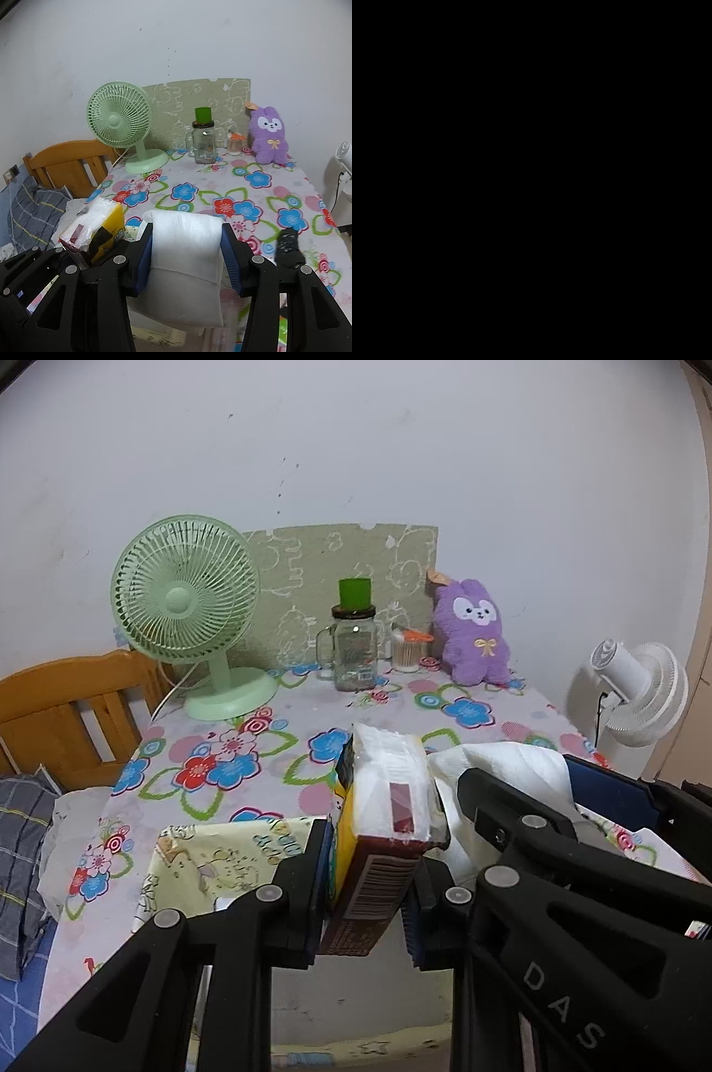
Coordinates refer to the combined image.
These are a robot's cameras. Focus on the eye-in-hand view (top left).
(1) Give the depth of the floral table at <258, 195> relative to the camera. [cm]
Solution: 38.7 centimeters
(2) If I'm looking through this camera, how far away is the white foam pouch at <186, 260> in cm?
Solution: 9.4 centimeters
(3) the depth at the point at <108, 252> in cm?
Solution: 10.2 centimeters
